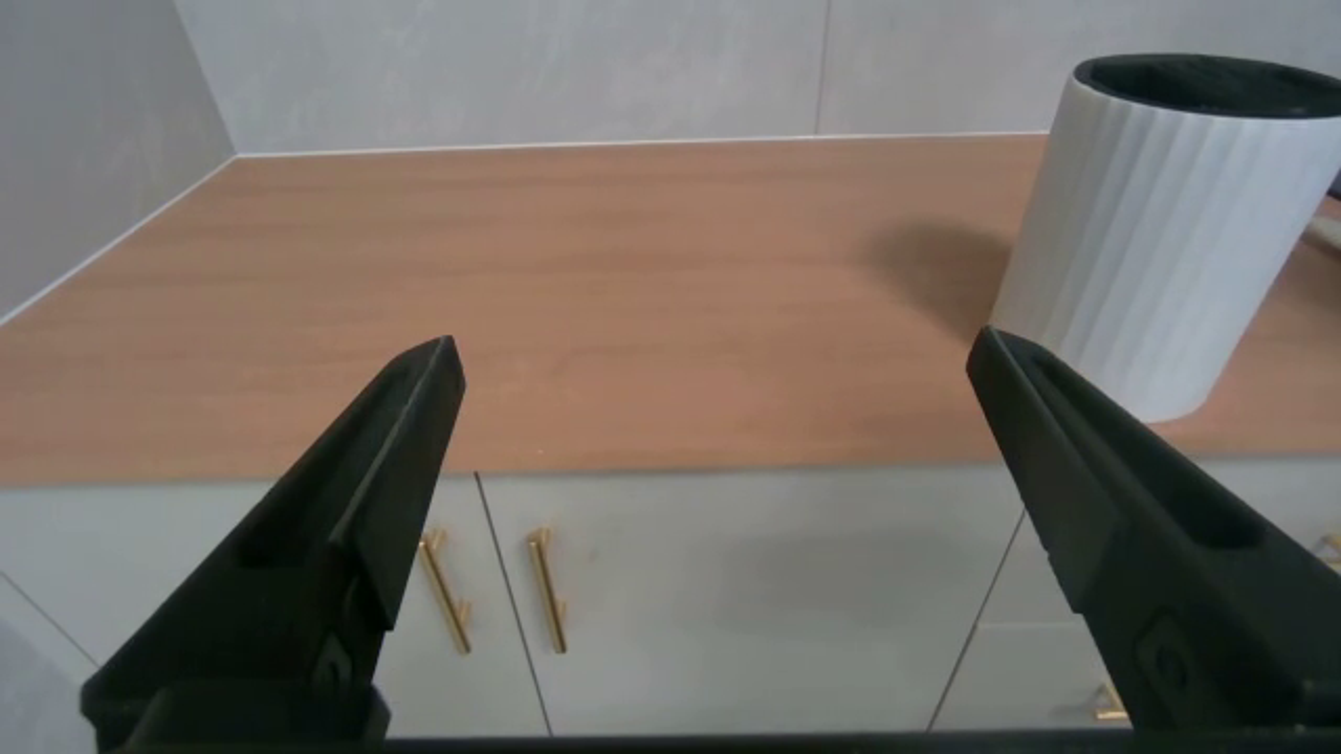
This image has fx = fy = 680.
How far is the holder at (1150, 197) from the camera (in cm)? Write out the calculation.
Physical size ≈ 15.3 cm
Edges: (1048, 138), (1278, 272)
Apparent size = √((1278 - 1048)² + (272 - 138)²) = 266 px
Depth = focal length × physical size / apparent size = 680 × 15.3 / 266 = 39.1 cm
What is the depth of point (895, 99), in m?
0.902
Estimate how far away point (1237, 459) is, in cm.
47.6
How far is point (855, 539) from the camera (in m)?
0.517
